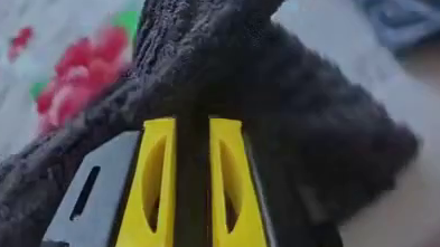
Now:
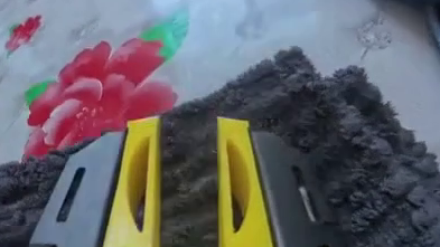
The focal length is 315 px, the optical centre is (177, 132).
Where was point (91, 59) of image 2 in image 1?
[76, 52]
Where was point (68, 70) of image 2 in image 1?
[61, 64]
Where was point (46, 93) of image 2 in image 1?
[47, 86]
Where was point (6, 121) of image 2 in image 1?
[19, 117]
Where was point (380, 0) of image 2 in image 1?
out of view
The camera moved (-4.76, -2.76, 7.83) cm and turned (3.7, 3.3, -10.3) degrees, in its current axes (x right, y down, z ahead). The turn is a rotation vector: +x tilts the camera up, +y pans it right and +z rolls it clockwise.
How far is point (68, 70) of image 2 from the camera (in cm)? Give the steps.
Match in image 1: (61, 64)
Lens distortion: too large to triangulate
Depth ≈ 37.8 cm
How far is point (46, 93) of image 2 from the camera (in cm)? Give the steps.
Match in image 1: (47, 86)
Lens distortion: too large to triangulate
Depth ≈ 37.5 cm
